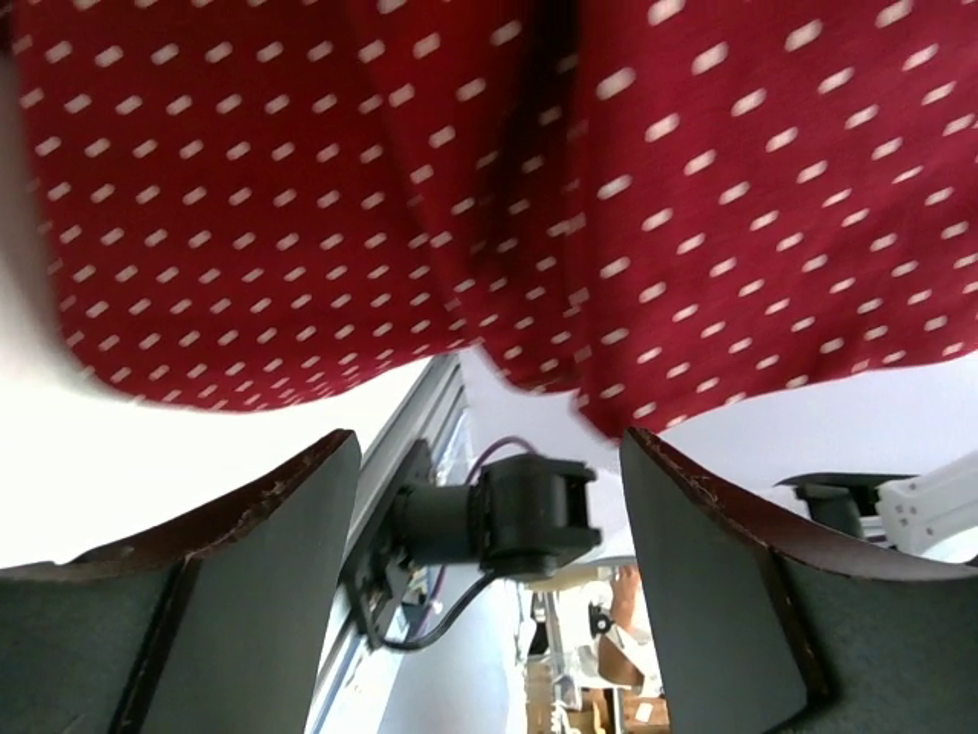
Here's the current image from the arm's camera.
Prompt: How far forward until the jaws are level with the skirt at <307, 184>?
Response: 0.059 m

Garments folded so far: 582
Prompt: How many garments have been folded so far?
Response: 582 garments

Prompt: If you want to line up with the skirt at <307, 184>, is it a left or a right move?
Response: left

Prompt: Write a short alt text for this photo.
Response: Red fabric with small pale dashes hangs above two dark gripper fingers, with robot equipment behind.

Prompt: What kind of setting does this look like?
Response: An indoor robot workspace

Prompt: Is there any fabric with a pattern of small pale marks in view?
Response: Yes, there is fabric covered in small pale marks.

